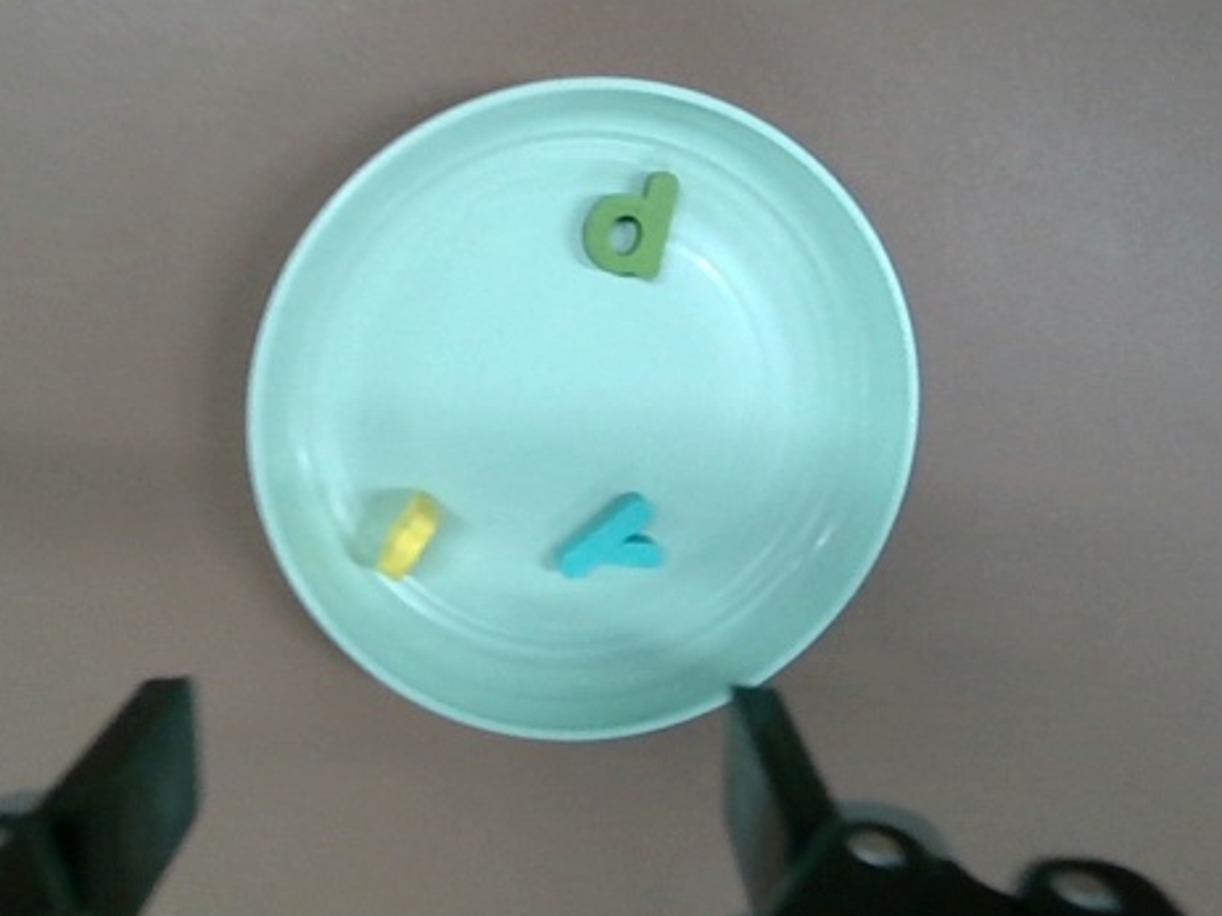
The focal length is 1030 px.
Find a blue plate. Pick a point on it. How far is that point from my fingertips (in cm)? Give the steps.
Where the fingertips would meet: at (469, 719), depth ≈ 16.4 cm
Blue plate: at (452, 355), depth ≈ 31.1 cm
Forward = object depth - fingertip depth = 31.1 - 16.4 = 14.7 cm
Right of the fingertips ≈ -1.5 cm
Down from the fingertips ≈ -5.7 cm
Total distance = sqrt(forward^2 + right^2 + down^2) = sqrt(14.7^2 + (-1.5)^2 + (-5.7)^2) = 15.8 cm
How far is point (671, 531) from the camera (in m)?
0.33
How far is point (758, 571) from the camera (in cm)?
33.2
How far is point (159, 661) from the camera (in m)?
0.32
